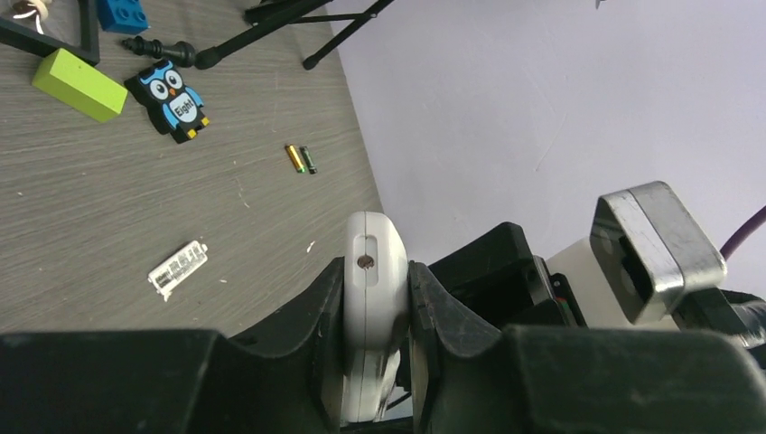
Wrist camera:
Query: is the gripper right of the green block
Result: Yes
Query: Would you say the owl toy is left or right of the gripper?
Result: Left
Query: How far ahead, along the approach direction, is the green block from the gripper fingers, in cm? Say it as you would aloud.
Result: Eighteen centimetres
